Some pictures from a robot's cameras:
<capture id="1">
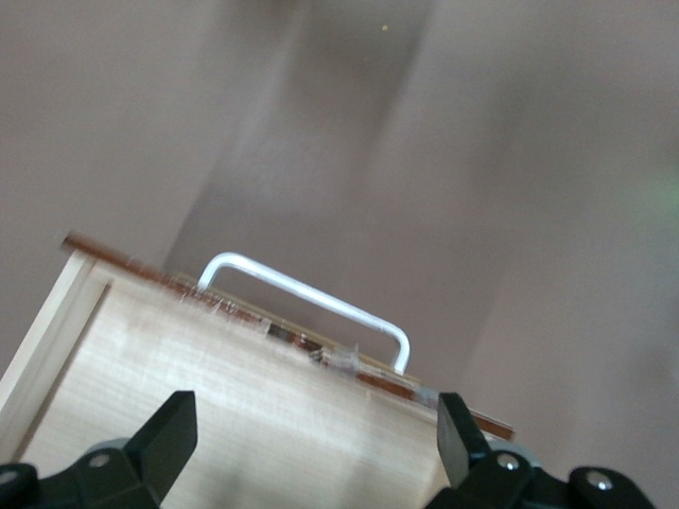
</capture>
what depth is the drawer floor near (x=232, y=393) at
About 32.1cm.
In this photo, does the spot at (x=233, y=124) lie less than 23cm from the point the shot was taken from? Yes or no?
No.
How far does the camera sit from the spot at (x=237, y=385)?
About 32.2cm.
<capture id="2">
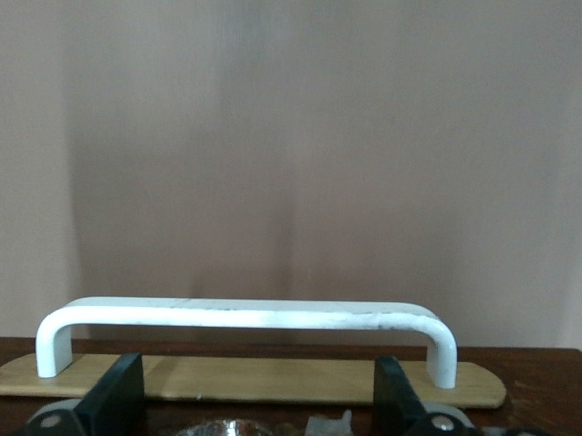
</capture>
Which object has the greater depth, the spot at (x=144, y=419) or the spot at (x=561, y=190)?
The spot at (x=561, y=190).
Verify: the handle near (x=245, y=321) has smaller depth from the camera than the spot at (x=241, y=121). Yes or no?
Yes.
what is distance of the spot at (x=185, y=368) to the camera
About 17.5cm.
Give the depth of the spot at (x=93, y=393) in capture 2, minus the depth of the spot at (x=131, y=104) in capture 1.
-32.3cm.
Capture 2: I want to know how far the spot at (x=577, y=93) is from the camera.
About 26.8cm.
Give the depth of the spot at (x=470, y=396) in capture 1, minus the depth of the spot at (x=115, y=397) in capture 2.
34.0cm.
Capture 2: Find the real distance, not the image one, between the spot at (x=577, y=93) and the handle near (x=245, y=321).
About 26.9cm.
